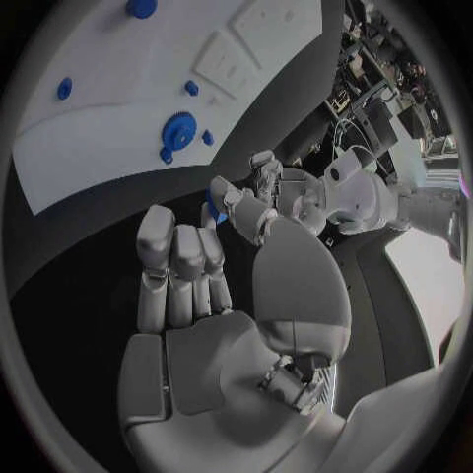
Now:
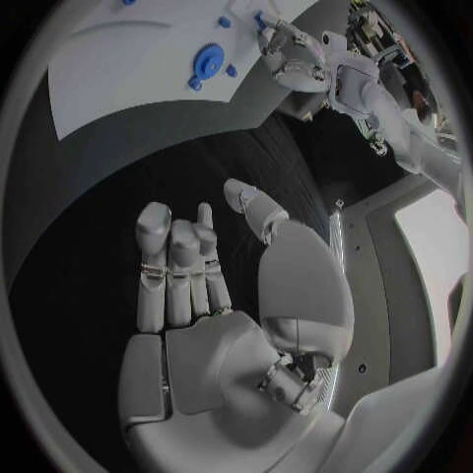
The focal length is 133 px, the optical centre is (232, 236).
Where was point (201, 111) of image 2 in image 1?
[179, 176]
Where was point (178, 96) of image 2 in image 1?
[150, 168]
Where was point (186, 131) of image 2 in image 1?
[165, 195]
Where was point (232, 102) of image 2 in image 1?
[213, 163]
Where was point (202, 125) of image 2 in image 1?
[182, 187]
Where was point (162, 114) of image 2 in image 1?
[135, 185]
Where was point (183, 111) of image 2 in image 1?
[159, 179]
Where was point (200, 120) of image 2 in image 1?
[179, 184]
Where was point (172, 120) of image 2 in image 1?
[148, 188]
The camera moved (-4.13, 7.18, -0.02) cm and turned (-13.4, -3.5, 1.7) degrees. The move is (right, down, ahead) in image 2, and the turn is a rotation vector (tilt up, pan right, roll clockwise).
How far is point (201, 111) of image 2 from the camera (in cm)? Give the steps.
In image 1: (179, 176)
Lens distortion: too large to triangulate
Depth ≈ 28.0 cm
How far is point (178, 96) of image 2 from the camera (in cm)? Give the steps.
In image 1: (150, 168)
Lens distortion: too large to triangulate
Depth ≈ 18.6 cm
